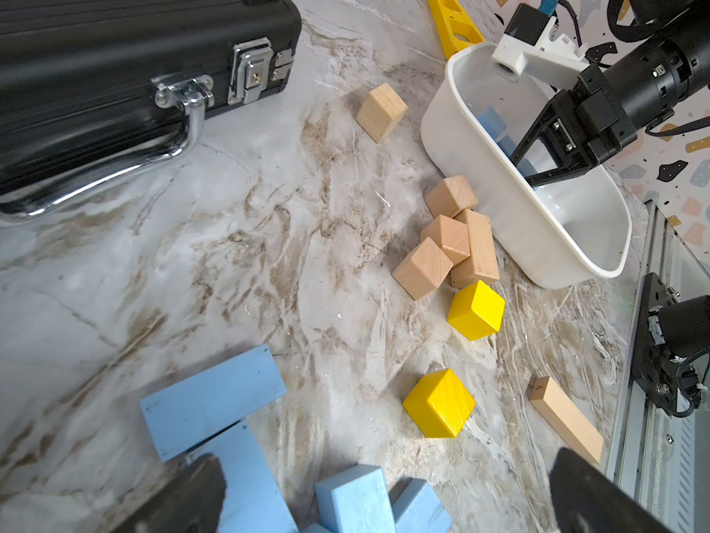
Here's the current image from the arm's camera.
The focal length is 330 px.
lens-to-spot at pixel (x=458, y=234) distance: 26.3 cm
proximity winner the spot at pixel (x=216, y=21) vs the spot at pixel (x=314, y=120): the spot at pixel (x=216, y=21)
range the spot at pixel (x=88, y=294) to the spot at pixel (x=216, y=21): 15.2 cm
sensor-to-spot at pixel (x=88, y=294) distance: 17.7 cm
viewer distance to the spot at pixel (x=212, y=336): 19.1 cm
